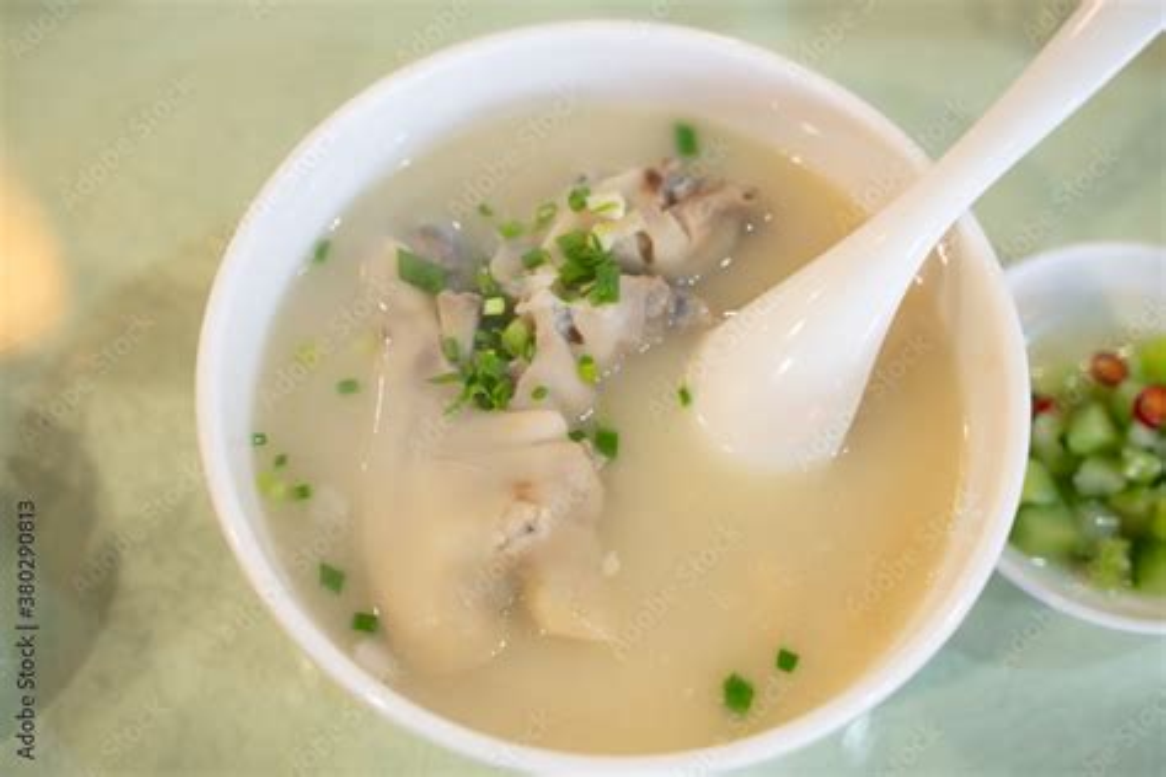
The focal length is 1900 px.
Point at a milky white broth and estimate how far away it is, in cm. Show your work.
Location: (660, 480)
Edge pixels: (306, 269), (901, 628)
Span in the image = √((901 − 306)² + (628 − 269)²) = 695 px
Physical span ≈ 13.5 cm
Depth = focal length × physical span ÷ span in the image = 1900 × 13.5 ÷ 695 = 36.9 cm
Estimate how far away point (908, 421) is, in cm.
38.0
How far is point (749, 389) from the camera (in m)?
0.37
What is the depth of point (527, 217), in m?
0.40
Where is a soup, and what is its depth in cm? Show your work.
Location: (589, 441)
Edge pixels: (313, 249), (889, 647)
Span in the image = √((889 − 313)² + (647 − 249)²) = 700 px
Physical span ≈ 13.5 cm
Depth = focal length × physical span ÷ span in the image = 1900 × 13.5 ÷ 700 = 36.6 cm
